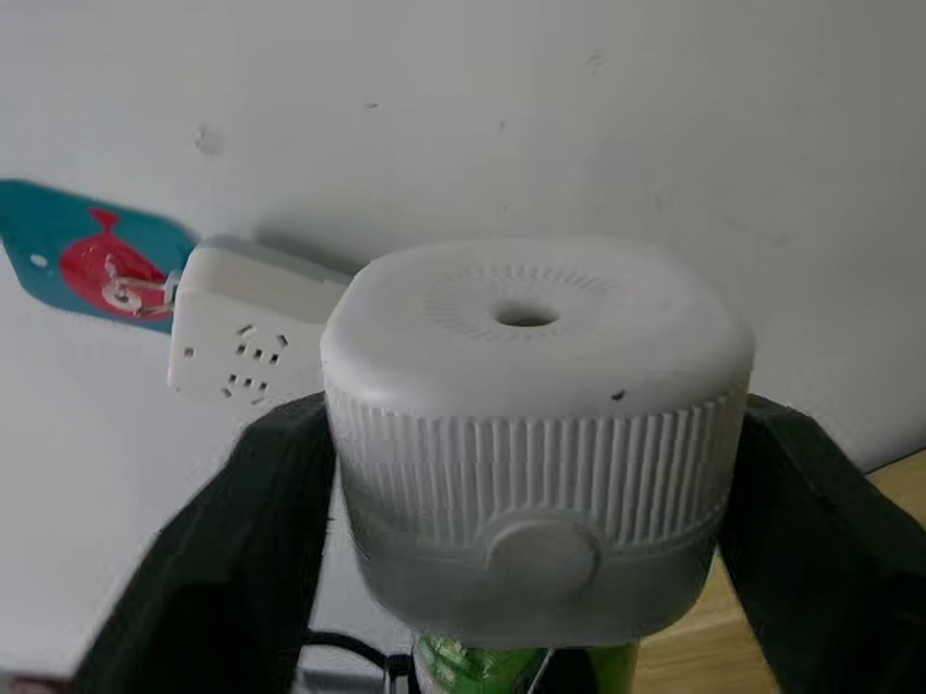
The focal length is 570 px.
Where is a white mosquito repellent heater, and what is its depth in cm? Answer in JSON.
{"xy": [534, 420], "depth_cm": 6.4}
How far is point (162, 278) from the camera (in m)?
0.243
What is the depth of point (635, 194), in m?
0.204
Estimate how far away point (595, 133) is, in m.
0.191
